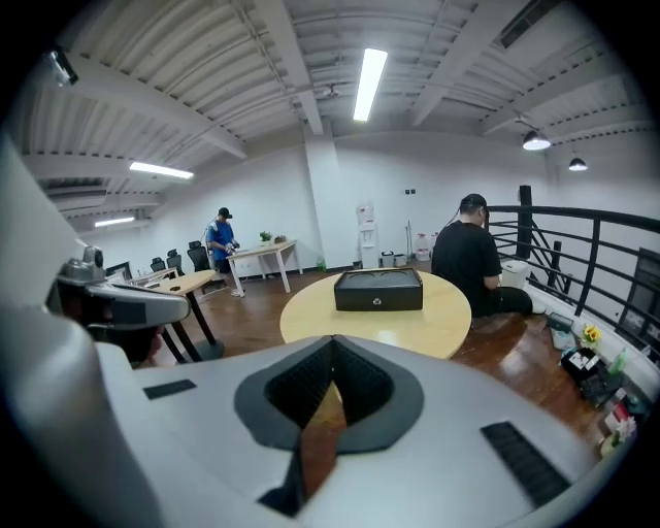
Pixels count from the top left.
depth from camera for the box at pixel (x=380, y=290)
Somewhere near 38.9cm.

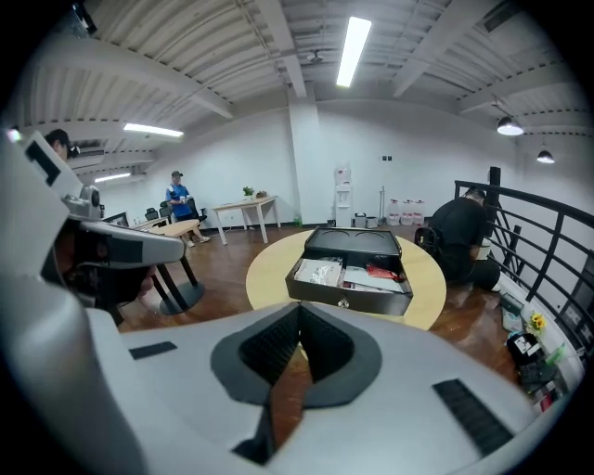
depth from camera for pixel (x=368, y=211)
Somewhere near 262.5cm.

